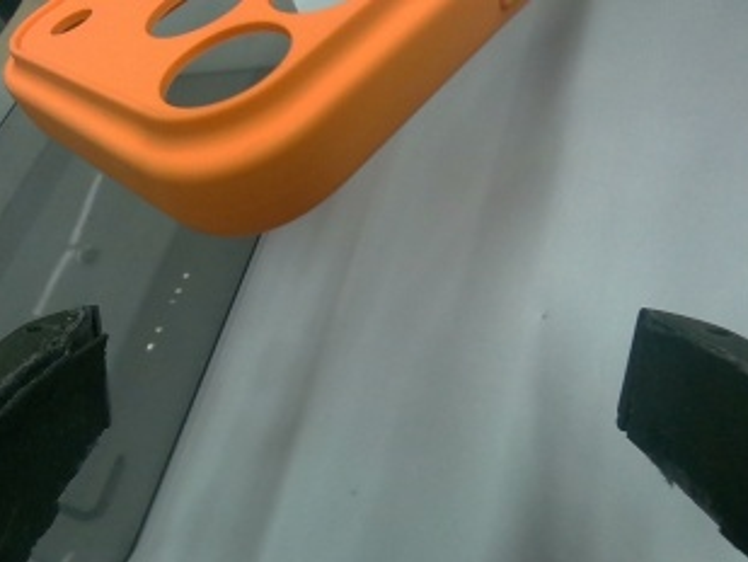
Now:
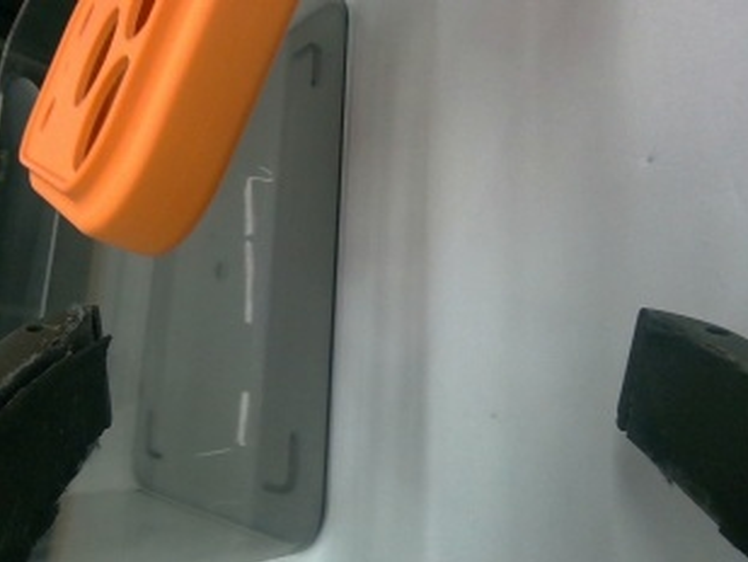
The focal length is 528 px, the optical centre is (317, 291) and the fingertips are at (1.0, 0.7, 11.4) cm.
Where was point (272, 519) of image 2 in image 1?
[65, 552]
